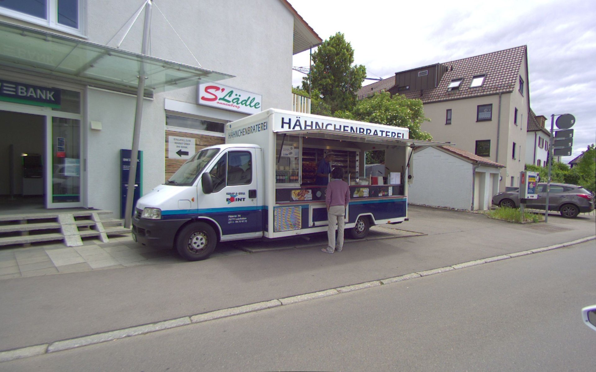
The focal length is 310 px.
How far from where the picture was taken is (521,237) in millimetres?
8777

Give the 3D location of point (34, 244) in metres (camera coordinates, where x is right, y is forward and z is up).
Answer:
(-4.96, 5.70, -1.01)

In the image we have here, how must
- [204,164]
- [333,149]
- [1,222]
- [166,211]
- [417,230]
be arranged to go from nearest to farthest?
[166,211] < [204,164] < [1,222] < [417,230] < [333,149]

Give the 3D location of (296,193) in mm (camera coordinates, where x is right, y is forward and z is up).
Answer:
(-80, 6353, -105)

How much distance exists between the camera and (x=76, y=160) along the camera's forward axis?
7763 millimetres

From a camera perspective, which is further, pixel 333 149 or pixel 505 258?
pixel 333 149

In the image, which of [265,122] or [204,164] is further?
[265,122]

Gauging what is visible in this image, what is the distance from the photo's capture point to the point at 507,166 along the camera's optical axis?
2515 cm

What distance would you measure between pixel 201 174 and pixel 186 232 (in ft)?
3.19

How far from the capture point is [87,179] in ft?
24.9

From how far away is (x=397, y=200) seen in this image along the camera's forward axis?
8.13m

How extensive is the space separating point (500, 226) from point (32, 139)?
16.4m

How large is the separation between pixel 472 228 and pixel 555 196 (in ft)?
31.8

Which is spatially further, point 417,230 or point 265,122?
point 417,230

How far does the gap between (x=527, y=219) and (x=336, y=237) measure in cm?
989

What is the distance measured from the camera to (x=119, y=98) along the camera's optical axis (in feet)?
26.3

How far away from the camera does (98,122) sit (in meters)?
7.67

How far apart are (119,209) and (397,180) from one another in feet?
24.5

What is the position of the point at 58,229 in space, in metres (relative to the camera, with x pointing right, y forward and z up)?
(-4.82, 6.08, -0.79)

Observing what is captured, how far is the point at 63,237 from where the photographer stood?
5938 millimetres

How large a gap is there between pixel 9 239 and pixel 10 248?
0.60ft

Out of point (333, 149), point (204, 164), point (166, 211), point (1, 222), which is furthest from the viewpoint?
point (333, 149)

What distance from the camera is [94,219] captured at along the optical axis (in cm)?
673
